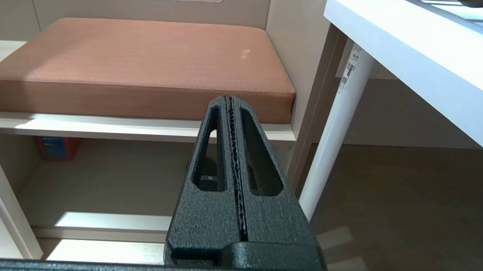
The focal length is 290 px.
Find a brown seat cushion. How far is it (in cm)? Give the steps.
Location: (145, 61)
Edges: (0, 62), (287, 76)
Size in the image = √((287 - 0)² + (76 - 62)²) = 287 px
Actual size ≈ 64.4 cm
Depth = focal length · actual size / size in the image = 290 · 64.4 / 287 = 65.1 cm
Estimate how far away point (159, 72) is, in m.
0.64
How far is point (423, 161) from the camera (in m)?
1.17
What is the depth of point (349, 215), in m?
0.95
